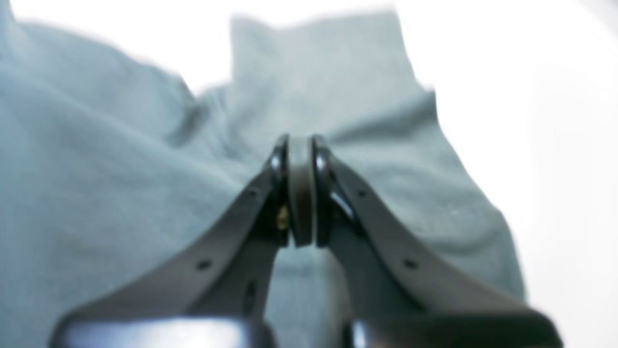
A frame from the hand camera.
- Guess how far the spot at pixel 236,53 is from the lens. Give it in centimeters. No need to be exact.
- About 22 cm.
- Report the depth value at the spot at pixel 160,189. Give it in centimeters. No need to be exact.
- Estimated at 18 cm.
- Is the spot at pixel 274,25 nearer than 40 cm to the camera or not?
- Yep.
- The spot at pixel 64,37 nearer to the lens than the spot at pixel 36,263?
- Nope.
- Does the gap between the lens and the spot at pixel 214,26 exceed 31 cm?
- Nope.
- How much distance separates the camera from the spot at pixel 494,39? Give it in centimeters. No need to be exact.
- I'd say 22 cm.
